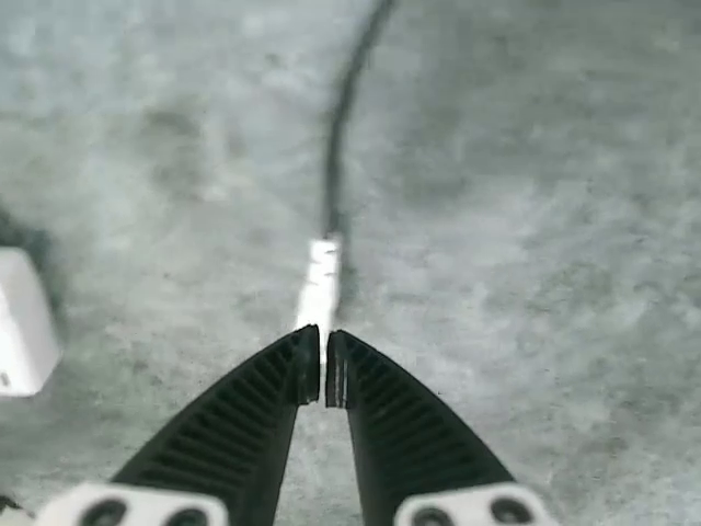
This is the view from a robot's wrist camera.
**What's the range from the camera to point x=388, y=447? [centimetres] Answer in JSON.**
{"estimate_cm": 9}

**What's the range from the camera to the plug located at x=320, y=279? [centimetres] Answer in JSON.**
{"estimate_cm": 16}

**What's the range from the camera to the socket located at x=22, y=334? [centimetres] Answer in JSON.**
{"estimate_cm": 15}

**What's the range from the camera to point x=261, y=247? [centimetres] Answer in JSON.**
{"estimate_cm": 15}

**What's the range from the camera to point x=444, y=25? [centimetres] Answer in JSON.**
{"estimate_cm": 12}

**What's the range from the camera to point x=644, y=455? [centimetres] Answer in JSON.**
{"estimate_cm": 22}

